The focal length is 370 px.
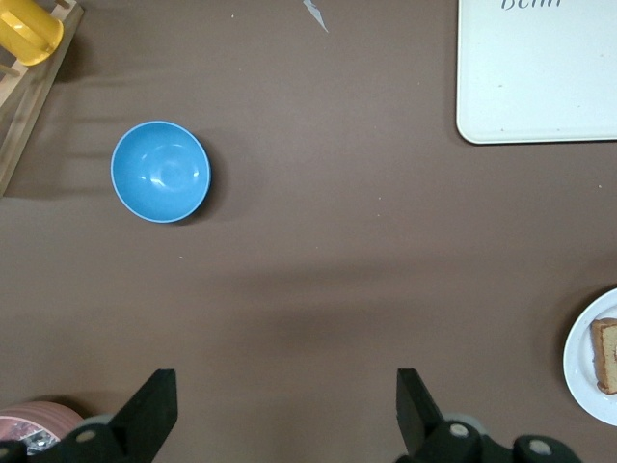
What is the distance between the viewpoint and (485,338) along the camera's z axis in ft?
1.848

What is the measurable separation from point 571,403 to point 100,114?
833 mm

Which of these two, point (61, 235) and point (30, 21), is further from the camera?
point (61, 235)

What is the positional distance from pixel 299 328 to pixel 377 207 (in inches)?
8.51

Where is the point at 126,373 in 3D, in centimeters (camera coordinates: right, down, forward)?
(-29.3, 21.9, 58.9)

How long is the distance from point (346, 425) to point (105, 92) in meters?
0.620

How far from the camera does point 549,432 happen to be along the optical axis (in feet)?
1.904

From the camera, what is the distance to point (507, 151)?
52.8cm

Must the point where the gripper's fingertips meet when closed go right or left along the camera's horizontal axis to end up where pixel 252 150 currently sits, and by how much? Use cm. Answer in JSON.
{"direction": "left", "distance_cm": 7.5}

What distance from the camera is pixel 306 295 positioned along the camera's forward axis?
56.3 cm

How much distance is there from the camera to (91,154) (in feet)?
1.792

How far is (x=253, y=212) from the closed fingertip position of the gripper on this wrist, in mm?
404

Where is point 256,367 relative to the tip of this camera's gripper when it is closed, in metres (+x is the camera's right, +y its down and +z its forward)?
(-0.075, 0.142, 0.416)

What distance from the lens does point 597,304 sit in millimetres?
530

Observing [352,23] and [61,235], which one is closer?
[352,23]

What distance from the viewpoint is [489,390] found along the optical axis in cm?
57.4

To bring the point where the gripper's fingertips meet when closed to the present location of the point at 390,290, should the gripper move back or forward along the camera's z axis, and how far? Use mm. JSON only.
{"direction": "forward", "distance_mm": 394}

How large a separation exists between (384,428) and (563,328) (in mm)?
314

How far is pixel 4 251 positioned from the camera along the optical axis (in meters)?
0.569

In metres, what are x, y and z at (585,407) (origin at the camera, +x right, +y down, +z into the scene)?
(0.405, 0.254, 0.548)

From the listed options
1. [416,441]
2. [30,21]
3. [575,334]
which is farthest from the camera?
[575,334]

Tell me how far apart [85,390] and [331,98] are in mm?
593

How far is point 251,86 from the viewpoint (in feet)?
1.729

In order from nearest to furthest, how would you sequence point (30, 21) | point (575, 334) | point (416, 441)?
point (416, 441) → point (30, 21) → point (575, 334)

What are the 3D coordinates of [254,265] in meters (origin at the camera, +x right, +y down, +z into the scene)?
(-0.085, 0.045, 0.560)

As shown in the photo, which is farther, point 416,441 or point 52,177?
point 52,177

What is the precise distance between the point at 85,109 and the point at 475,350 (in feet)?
2.237
